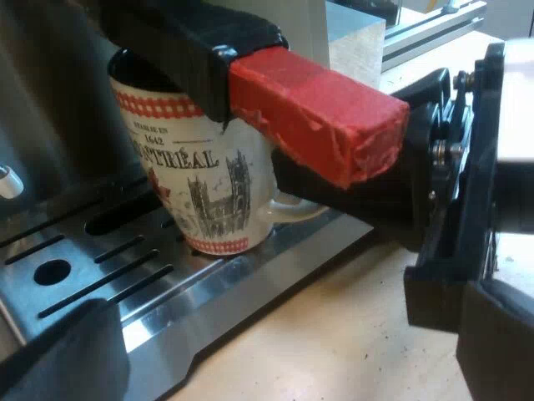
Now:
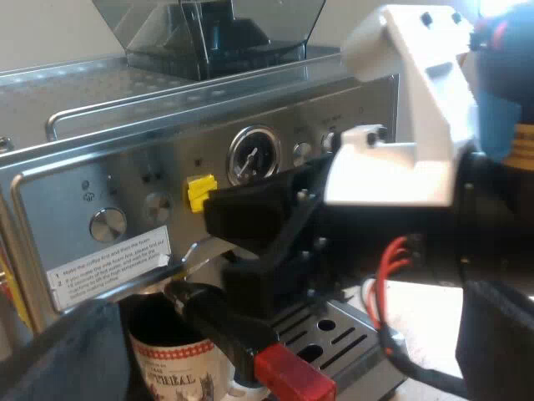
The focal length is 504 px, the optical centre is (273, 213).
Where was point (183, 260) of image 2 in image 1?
out of view
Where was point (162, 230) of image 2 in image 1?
out of view
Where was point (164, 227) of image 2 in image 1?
out of view
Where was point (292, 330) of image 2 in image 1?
hidden
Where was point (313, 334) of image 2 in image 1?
hidden
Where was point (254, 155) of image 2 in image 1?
out of view
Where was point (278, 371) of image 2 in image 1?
[282, 85]
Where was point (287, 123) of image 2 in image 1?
out of view
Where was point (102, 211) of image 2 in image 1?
out of view
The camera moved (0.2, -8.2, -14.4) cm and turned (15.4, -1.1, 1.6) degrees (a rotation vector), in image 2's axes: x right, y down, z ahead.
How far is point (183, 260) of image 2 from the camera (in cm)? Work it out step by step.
In image 1: out of view, so can't triangulate
Depth ≈ 31.1 cm
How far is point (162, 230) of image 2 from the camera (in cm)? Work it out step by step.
In image 1: out of view, so can't triangulate
Depth ≈ 29.4 cm
